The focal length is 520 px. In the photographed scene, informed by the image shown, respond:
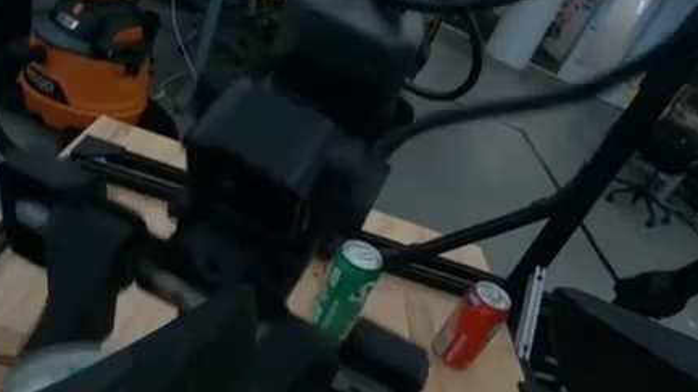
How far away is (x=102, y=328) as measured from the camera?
0.193 metres

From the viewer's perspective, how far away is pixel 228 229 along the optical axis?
0.700 ft

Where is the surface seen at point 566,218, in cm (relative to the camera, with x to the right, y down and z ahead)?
(35.2, 3.7, 82.9)

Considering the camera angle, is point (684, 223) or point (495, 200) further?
point (684, 223)

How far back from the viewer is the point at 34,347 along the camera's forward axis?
6.66 inches

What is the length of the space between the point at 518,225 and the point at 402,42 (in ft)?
2.186

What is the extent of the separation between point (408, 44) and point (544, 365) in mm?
900

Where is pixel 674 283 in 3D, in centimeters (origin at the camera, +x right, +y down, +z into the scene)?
(54.2, 14.5, 83.8)

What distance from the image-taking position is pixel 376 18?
0.723 feet

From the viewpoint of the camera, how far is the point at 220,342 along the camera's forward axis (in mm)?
82

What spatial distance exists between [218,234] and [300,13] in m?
0.096

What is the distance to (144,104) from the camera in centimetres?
249.9

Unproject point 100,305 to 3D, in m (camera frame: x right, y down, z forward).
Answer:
(-0.089, 0.039, 0.188)

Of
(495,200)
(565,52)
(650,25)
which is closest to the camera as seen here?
(495,200)

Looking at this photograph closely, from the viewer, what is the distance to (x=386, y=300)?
81.7cm

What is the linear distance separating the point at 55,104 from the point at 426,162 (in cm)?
237.1

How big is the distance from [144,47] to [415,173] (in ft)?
6.027

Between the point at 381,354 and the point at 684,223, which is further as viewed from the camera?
the point at 684,223

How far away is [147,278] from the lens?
0.211 m

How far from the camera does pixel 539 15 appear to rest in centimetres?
604.6

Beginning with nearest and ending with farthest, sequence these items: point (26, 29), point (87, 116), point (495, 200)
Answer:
point (87, 116) < point (26, 29) < point (495, 200)

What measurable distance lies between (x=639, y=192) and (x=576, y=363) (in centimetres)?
552.4

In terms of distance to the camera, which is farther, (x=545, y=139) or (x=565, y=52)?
(x=565, y=52)
